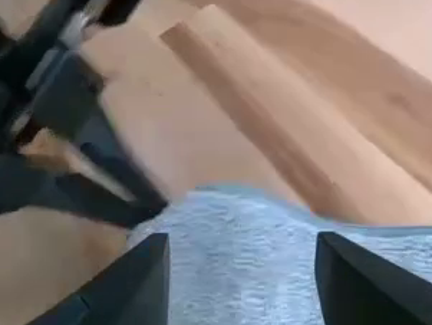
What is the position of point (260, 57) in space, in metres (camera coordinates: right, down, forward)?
(0.026, -0.060, 0.274)

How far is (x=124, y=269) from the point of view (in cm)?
8.2

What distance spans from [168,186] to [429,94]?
135 mm

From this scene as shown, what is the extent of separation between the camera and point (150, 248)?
0.305 feet

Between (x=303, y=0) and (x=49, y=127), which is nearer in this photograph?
(x=49, y=127)

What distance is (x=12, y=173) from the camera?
16.4 cm

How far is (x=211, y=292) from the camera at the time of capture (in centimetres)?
18.5

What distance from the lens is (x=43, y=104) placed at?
0.540 feet

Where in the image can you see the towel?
(311,288)

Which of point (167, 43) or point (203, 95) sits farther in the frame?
point (167, 43)

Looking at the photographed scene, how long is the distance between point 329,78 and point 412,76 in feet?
0.134

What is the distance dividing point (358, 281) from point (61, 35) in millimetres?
135

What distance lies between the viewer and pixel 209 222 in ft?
0.650

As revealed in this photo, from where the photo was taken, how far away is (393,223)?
19.5cm

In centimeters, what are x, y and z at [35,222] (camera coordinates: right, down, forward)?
(-9.8, 3.2, 24.7)

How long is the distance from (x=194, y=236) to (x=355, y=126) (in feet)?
0.317

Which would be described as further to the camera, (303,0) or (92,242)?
(303,0)

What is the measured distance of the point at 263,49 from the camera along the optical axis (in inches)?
10.92
